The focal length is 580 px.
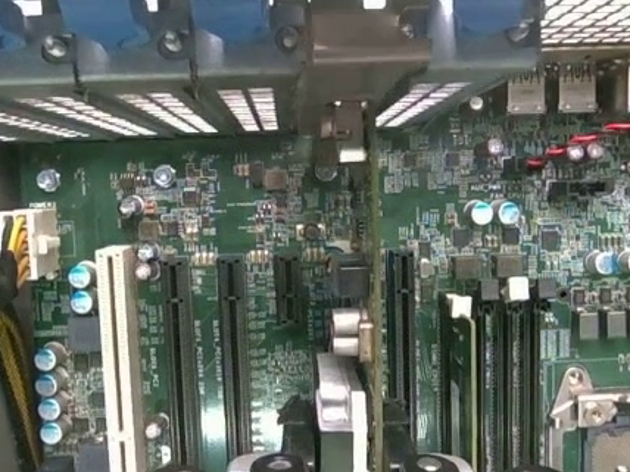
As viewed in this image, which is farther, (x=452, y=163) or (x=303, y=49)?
(x=452, y=163)

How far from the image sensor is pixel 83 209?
0.21 meters

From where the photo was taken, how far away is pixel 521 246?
0.22 metres

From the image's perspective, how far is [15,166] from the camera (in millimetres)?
209

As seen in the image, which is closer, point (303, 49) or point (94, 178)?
point (303, 49)

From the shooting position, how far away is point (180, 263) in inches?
8.08

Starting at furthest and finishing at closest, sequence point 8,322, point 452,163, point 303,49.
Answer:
point 452,163 → point 8,322 → point 303,49

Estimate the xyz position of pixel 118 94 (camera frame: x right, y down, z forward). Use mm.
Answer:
(-40, -29, 117)

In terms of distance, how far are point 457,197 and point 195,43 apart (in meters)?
0.14

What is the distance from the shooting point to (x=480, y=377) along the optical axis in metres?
0.22

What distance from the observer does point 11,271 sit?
16.9cm

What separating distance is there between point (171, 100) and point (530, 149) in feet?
0.47

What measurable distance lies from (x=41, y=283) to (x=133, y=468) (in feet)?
0.25

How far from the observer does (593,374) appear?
22.2 centimetres

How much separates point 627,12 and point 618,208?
3.72 inches

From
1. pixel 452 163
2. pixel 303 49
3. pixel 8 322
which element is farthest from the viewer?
pixel 452 163

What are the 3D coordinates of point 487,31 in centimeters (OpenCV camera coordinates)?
(2.9, -3.5, 9.8)

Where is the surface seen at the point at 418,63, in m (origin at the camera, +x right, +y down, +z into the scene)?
(0.018, -0.031, 0.103)

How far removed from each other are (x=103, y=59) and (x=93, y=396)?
153 millimetres

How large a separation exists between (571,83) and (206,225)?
138 mm

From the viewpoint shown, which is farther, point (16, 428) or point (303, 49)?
point (16, 428)

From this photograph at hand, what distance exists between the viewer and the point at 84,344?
0.21 m

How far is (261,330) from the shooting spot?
0.22 metres
